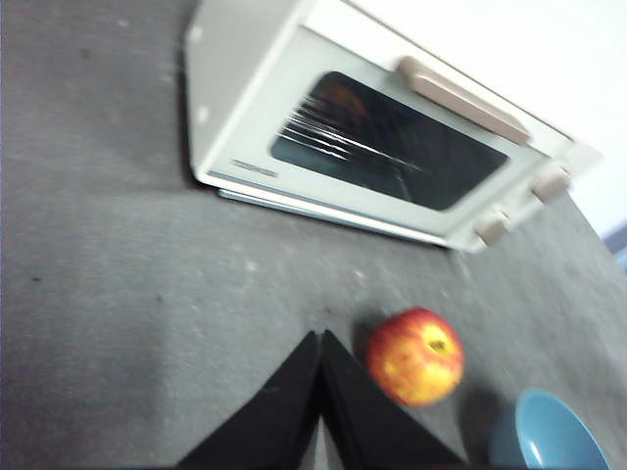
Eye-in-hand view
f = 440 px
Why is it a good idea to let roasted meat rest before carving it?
Resting helps the meat keep more of its juices when it is cut.
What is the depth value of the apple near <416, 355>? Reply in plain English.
From the viewpoint of this photo, the apple near <416, 355> is 34.0 cm away.
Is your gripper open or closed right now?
It looks closed
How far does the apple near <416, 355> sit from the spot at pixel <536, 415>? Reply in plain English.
Straight-line distance, the spot at pixel <536, 415> to the apple near <416, 355>: 16.5 cm.
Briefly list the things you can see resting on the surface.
A white toaster oven, a red and yellow fruit, and something round and blue
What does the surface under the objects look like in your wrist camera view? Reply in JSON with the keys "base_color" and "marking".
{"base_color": "dark grey", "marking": "light speckles"}
